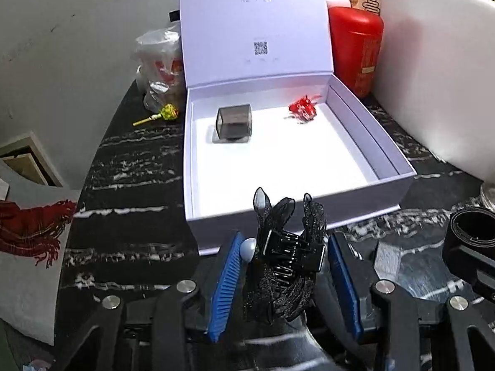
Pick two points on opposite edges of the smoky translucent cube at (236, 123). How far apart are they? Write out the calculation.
True size ≈ 4.8 cm
Endpoints: (215, 123), (252, 123)
Size in pixels = 252 − 215 = 37 px
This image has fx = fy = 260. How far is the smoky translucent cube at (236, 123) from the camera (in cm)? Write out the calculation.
Depth = focal length × true size / size in pixels = 260 × 4.8 / 37 = 33.7 cm
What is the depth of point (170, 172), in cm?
30.3
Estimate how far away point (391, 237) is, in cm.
25.0
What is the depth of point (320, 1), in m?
0.34
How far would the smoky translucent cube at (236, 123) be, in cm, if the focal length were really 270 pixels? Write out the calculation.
Depth = focal length × true size / size in pixels = 270 × 4.8 / 37 = 35.0 cm
